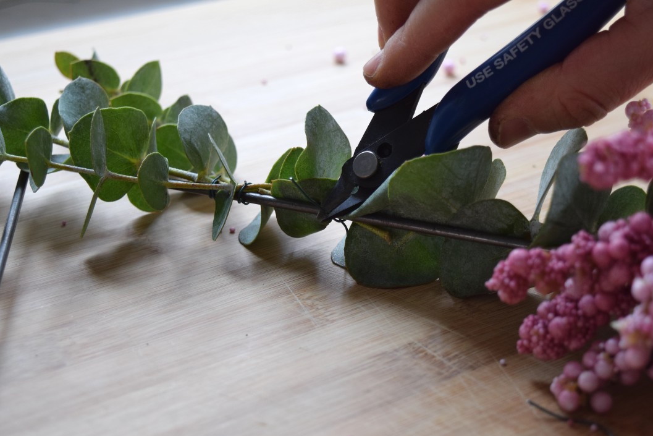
true length of the green leaf near (x=433, y=185): 0.053m
